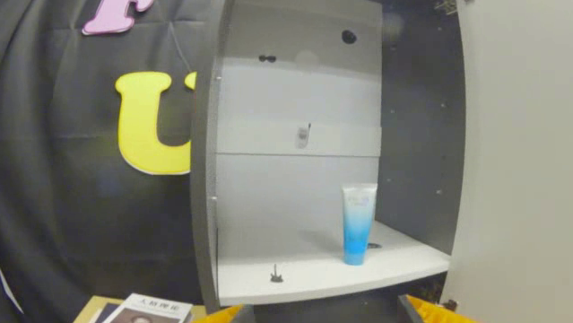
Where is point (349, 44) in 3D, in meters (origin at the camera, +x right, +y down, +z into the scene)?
(0.145, -0.327, 0.635)

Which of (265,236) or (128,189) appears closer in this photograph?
(265,236)

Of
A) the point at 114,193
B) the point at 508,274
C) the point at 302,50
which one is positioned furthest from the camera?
the point at 114,193

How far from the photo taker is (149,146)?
721 mm

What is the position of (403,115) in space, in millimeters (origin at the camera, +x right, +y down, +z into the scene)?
(244, -113, 563)

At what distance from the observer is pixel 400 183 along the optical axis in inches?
22.21

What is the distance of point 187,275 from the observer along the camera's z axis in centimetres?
75.2

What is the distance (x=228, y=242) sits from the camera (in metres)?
0.48

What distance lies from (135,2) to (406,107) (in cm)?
92.0

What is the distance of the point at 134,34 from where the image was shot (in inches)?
28.47

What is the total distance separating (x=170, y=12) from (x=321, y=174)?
0.75m

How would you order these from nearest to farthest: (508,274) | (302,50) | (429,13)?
1. (508,274)
2. (429,13)
3. (302,50)

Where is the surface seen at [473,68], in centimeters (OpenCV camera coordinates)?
(28.8, -17.0, 35.8)

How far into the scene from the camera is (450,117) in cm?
42.0

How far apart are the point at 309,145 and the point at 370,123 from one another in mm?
165

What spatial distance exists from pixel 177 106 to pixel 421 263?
724 millimetres

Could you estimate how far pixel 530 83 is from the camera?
256 millimetres

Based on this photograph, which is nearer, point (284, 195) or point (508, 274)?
point (508, 274)

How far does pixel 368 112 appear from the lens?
65.0 centimetres

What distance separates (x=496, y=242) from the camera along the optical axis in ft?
1.01

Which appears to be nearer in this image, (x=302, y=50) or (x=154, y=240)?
(x=302, y=50)

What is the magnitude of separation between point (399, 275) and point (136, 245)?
0.70 meters

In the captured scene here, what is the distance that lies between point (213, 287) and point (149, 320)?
15.11 inches
